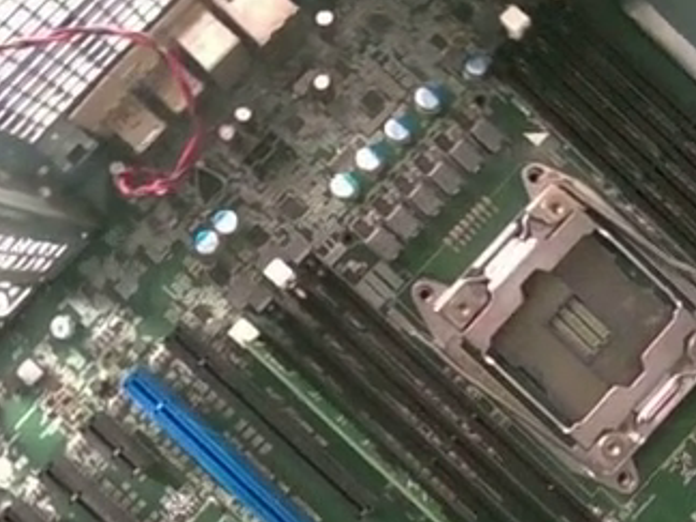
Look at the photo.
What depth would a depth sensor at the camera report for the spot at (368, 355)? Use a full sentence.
The distance from the camera to the spot at (368, 355) is 11.3in.
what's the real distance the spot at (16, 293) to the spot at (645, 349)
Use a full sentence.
Measured in 3D, the distance from the spot at (16, 293) to the spot at (645, 349) is 8.2in.
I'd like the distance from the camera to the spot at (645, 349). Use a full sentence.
In camera coordinates, the spot at (645, 349) has a depth of 11.0in.
